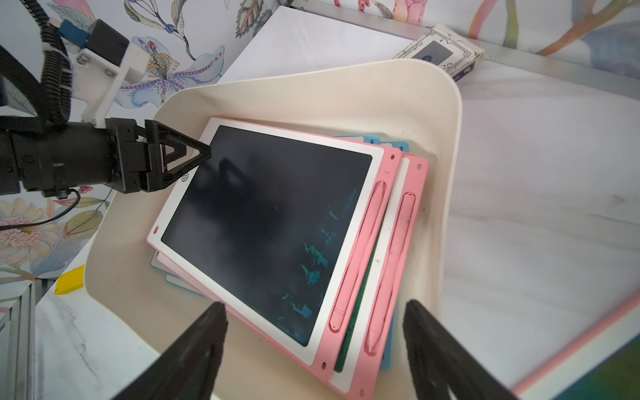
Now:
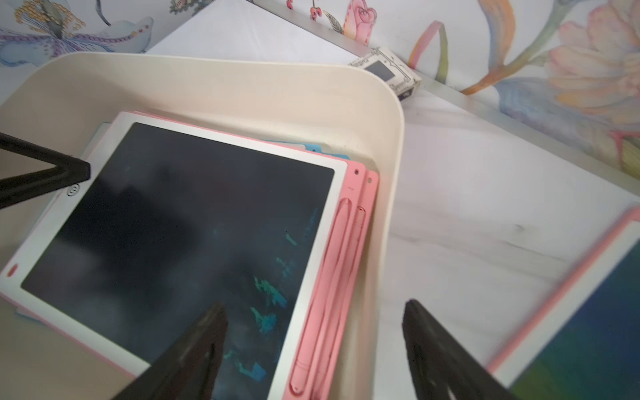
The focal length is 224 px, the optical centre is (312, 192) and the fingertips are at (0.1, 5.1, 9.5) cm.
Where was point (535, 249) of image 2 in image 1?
[635, 221]
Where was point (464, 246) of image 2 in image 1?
[543, 222]
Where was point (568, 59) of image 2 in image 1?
out of view
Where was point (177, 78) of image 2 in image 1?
[253, 96]
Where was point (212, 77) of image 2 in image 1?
[277, 90]
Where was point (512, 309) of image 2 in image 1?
[606, 286]
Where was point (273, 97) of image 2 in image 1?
[330, 99]
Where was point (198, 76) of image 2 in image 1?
[266, 91]
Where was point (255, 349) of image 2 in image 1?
[304, 295]
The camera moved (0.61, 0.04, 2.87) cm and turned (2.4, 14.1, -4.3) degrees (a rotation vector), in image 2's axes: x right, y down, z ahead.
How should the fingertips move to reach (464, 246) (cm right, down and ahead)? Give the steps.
Same point in image 1: (543, 222)
Lens distortion: small
Corrected for the turn = (543, 222) rotated by (-2.4, -14.1, 4.3) degrees = (449, 238)
Disparity in x = 449 - 464 = -15 px
Pixels from centre = 449 - 312 = 137 px
Depth = (focal length * move right - pixels from centre * move ahead) / disparity = (224 * 0.61 - 137 * 2.87) / (-15) = (136.64 - 393.19) / (-15) = -256.55 / (-15) = 17.1 cm
Right of the camera ~ 11.7 cm
Down from the camera ~ 3.9 cm
From the fingertips = (right, down, depth) - fingertips = (11.7, 3.9, 17.1) - (0.1, 5.1, 9.5) = (11.6, -1.2, 7.6) cm
Is that point where the fingertips would close? no
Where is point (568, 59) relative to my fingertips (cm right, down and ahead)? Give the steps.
Same point in image 1: out of view, so can't triangulate
Estimated depth ~ 18.0 cm
Right of the camera ~ 20.7 cm
Down from the camera ~ -10.0 cm
From the fingertips = (right, down, depth) - fingertips = (20.7, -10.0, 18.0) - (0.1, 5.1, 9.5) = (20.6, -15.1, 8.5) cm
Is that point where the fingertips would close? no
